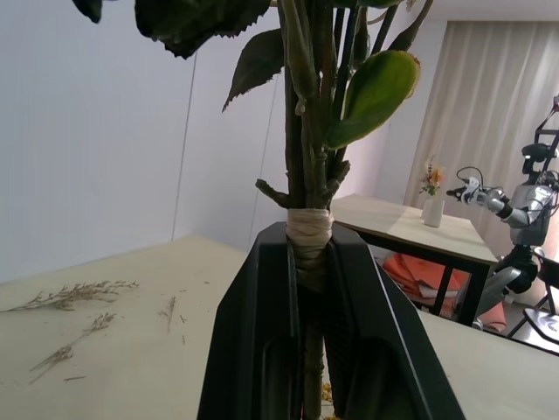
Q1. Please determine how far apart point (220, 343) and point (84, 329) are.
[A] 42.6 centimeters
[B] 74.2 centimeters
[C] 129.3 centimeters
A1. A

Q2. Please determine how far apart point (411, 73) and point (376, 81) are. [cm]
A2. 0.7 centimeters

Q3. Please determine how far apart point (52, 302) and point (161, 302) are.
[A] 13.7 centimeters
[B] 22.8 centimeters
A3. A

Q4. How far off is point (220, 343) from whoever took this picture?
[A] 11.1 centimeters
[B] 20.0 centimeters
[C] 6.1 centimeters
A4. C

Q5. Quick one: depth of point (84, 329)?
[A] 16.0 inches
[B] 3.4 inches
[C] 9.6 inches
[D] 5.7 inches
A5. A

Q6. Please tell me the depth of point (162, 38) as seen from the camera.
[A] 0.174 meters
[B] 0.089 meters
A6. B

